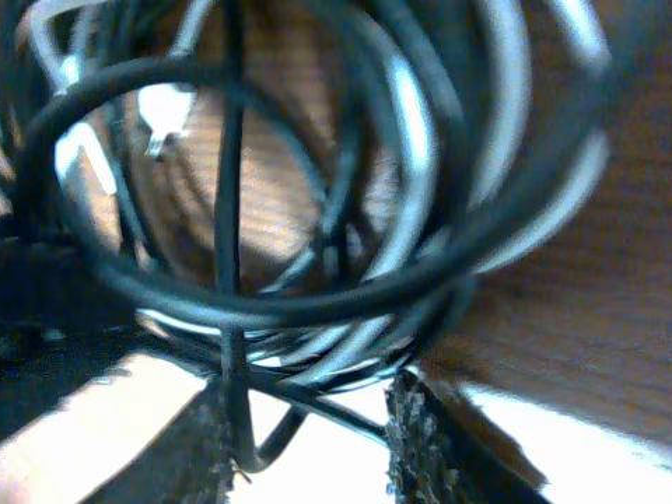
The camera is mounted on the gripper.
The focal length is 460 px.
* **camera-to-spot at (206,248) distance (centimeters):** 12.6
* **the spot at (529,157) z-depth (centimeters):** 8.2
* **the spot at (142,219) vs the spot at (648,422) farther:** spot at (142,219)
* **distance from camera to the spot at (30,395) (centimeters):** 6.8
* **sensor-to-spot at (174,424) distance (centimeters):** 7.4
* **the spot at (605,48) z-depth (centimeters):** 7.3
